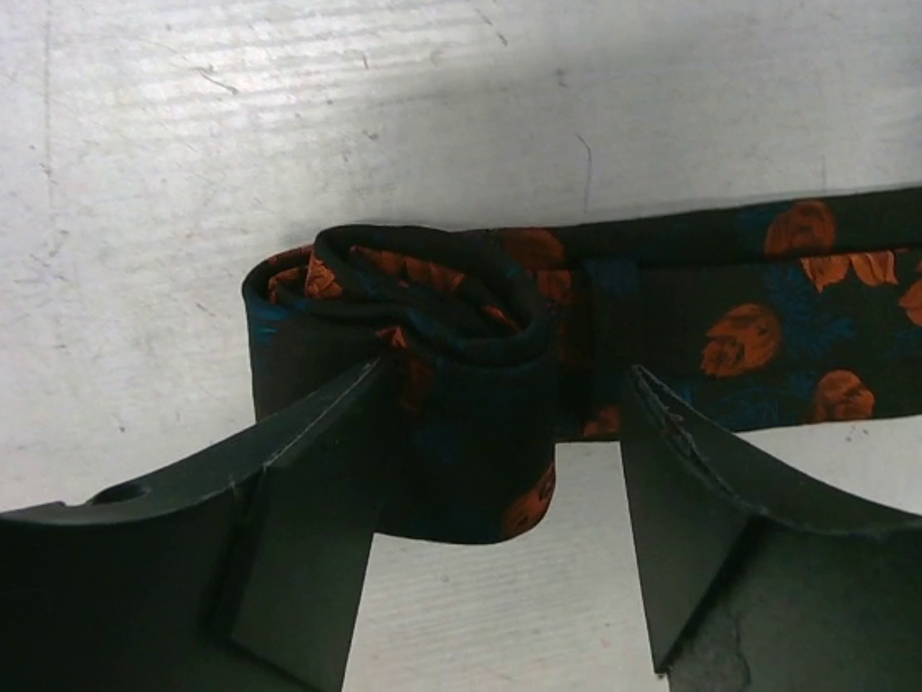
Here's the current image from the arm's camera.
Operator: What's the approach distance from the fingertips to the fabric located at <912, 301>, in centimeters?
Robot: Roughly 3.8cm ahead of the tips.
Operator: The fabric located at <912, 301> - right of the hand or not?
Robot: yes
